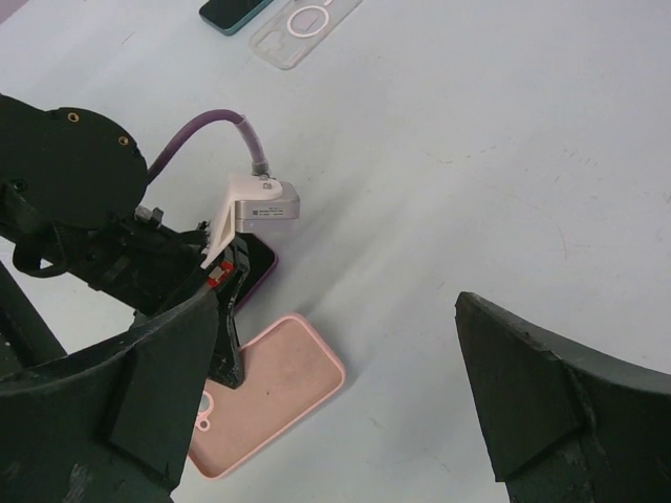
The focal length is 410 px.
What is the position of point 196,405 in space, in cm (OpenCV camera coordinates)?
(-4.5, 4.7, 12.7)

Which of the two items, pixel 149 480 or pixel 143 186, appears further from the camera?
pixel 143 186

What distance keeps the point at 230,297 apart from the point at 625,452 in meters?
0.263

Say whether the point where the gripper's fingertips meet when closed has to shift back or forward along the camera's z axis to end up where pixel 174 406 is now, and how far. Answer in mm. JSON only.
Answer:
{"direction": "back", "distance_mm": 39}

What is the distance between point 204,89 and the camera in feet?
1.675

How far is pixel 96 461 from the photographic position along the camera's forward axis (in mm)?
75

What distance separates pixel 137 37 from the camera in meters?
0.575

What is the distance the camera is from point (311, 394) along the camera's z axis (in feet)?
1.158

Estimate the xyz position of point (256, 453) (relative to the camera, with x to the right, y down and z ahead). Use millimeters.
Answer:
(-71, 169, 345)

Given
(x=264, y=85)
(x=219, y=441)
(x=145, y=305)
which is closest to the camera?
(x=145, y=305)

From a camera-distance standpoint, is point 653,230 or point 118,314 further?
point 118,314

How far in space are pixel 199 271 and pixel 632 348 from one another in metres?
0.331

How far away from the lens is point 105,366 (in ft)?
0.267

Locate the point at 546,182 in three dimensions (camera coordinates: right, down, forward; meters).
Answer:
(0.191, -0.066, 0.378)

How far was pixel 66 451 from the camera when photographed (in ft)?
0.220

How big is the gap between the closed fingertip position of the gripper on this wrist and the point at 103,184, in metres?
0.157

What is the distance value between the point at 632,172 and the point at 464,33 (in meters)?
0.235

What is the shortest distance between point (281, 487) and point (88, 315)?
26.9 cm

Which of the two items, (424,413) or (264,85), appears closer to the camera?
(424,413)

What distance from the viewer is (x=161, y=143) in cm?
49.3

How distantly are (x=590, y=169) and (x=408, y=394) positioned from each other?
0.863 feet

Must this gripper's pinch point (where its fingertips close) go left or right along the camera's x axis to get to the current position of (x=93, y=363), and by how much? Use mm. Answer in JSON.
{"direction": "left", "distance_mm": 49}

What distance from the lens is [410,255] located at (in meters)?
0.380

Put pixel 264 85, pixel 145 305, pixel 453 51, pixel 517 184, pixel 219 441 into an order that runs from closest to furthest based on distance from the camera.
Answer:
pixel 145 305 → pixel 219 441 → pixel 517 184 → pixel 453 51 → pixel 264 85

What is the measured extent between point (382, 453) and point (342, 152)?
0.290 metres

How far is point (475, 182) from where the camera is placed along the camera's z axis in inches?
15.45

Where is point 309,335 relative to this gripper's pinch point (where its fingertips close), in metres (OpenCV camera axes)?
(-0.026, 0.057, 0.219)
